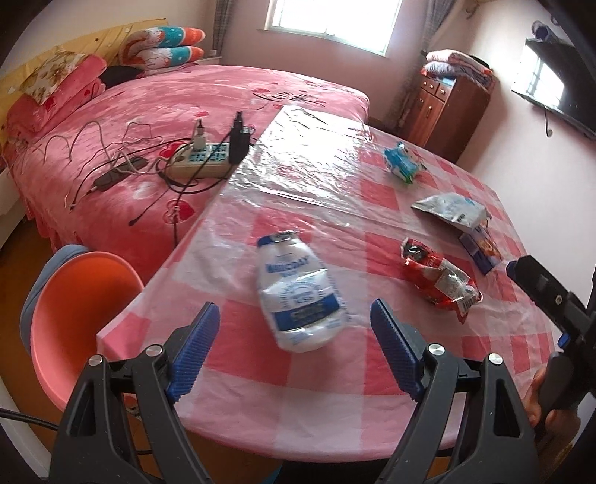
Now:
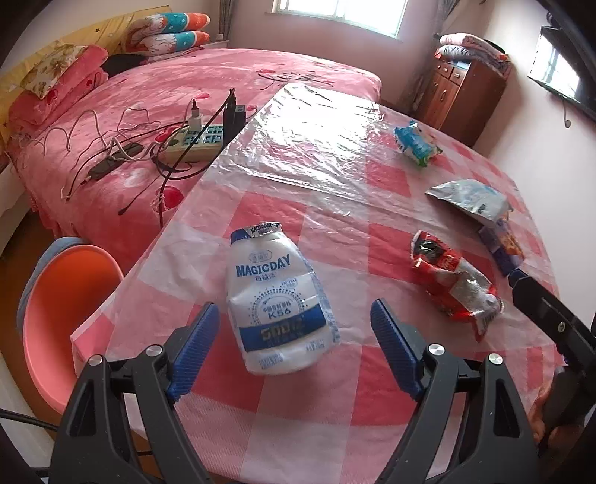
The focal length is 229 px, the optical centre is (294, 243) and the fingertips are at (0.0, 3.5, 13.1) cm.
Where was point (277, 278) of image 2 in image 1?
[299, 274]
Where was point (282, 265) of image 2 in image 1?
[302, 264]
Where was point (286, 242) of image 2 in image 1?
[303, 247]
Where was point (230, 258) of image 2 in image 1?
[259, 259]
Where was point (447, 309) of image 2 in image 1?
[433, 299]
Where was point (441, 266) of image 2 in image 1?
[427, 264]
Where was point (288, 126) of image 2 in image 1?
[290, 148]
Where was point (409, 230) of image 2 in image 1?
[399, 238]
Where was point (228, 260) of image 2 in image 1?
[257, 261]
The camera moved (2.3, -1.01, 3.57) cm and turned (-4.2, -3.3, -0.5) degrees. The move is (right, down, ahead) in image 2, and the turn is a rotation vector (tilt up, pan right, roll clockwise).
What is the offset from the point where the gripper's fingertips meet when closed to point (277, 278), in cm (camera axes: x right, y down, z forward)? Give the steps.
Match in image 1: (299, 274)
Lens distortion: small
Without the rotation = (299, 274) rotated by (4.2, 3.3, 0.5) degrees = (312, 257)
Disparity in x = 312 − 277 = 35 px
Pixels from centre = 312 − 294 = 18 px
Depth = (focal length × move right − pixels from centre × move ahead) ÷ disparity = (229 × 2.3 − 18 × 3.57) ÷ 35 = (526.7 − 64.26) ÷ 35 = 462.44 ÷ 35 = 13.2 cm
Right of the camera = (x − centre x) × depth ÷ focal length = (277 − 294) × 13.2 ÷ 229 = -1.0 cm
Down from the camera = (y − centre y) × depth ÷ focal length = (278 − 243) × 13.2 ÷ 229 = 2.0 cm
From the fingertips = (right, down, depth) − fingertips = (-1.0, 2.0, 13.2) − (0.0, 3.5, 13.1) = (-1.0, -1.5, 0.1) cm
Between the fingers? maybe
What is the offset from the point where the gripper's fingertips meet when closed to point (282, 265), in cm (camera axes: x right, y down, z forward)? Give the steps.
Match in image 1: (302, 264)
Lens distortion: small
Without the rotation = (302, 264) rotated by (4.2, 3.3, 0.5) degrees = (315, 247)
Disparity in x = 315 − 282 = 33 px
Pixels from centre = 315 − 294 = 21 px
Depth = (focal length × move right − pixels from centre × move ahead) ÷ disparity = (229 × 2.3 − 21 × 3.57) ÷ 33 = (526.7 − 74.97) ÷ 33 = 451.73 ÷ 33 = 13.7 cm
Right of the camera = (x − centre x) × depth ÷ focal length = (282 − 294) × 13.7 ÷ 229 = -0.7 cm
Down from the camera = (y − centre y) × depth ÷ focal length = (265 − 243) × 13.7 ÷ 229 = 1.3 cm
From the fingertips = (right, down, depth) − fingertips = (-0.7, 1.3, 13.7) − (0.0, 3.5, 13.1) = (-0.7, -2.2, 0.6) cm
Between the fingers? no
